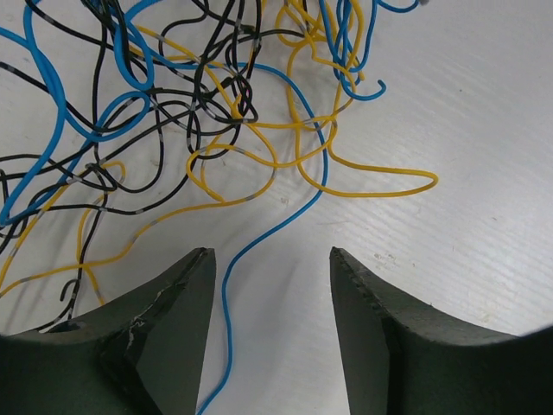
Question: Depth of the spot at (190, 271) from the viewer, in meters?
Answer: Roughly 0.115 m from the viewpoint.

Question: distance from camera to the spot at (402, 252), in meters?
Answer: The spot at (402, 252) sits about 0.186 m away.

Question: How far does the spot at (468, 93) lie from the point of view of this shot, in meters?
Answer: I'd say 0.184 m.

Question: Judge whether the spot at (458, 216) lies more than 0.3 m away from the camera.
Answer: No.

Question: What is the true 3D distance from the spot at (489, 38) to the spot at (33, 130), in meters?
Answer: Around 0.218 m.

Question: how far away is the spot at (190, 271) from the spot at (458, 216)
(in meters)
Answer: Close to 0.139 m.

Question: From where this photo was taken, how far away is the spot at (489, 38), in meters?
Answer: Roughly 0.184 m.

